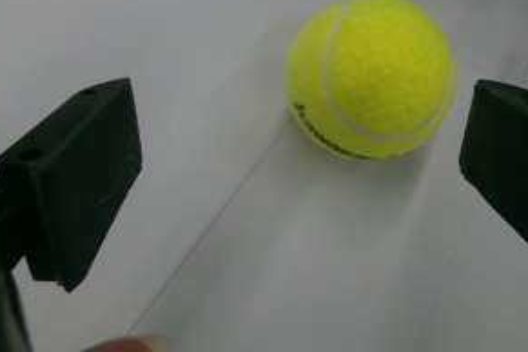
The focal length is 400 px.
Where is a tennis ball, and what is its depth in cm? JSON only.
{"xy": [372, 71], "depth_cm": 13.4}
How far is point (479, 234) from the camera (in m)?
0.176
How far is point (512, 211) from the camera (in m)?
0.084
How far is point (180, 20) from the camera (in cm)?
20.7
